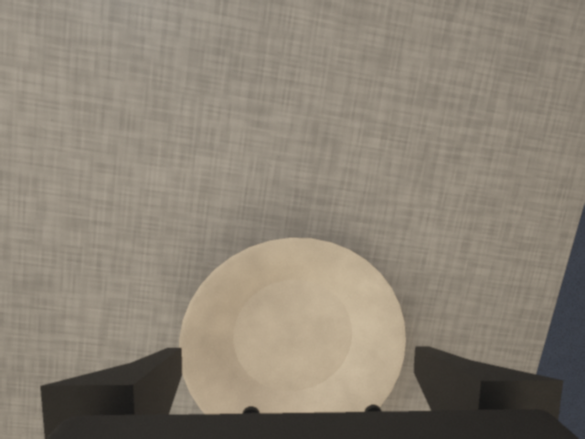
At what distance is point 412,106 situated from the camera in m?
0.228

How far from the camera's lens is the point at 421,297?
25.1 cm

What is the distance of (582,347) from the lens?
3.586 ft

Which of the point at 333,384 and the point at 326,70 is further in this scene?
the point at 333,384

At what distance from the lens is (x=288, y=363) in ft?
0.811

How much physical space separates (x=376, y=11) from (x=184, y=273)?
0.229 m

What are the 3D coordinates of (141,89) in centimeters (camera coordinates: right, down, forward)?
(-10.2, -8.8, 21.3)

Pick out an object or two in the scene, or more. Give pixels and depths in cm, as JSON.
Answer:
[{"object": "plate", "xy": [292, 332], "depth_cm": 24.3}]

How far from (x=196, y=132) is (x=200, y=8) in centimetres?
8.0

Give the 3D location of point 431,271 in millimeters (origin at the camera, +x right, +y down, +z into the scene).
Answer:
(110, 41, 249)

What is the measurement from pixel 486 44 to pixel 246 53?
0.561 feet

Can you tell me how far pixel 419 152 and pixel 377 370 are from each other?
0.551ft

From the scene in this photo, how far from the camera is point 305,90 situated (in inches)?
8.71

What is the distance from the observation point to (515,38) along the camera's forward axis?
0.227 meters

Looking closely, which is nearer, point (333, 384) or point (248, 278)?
point (248, 278)

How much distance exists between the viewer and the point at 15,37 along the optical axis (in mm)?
203

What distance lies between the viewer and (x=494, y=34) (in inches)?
8.86
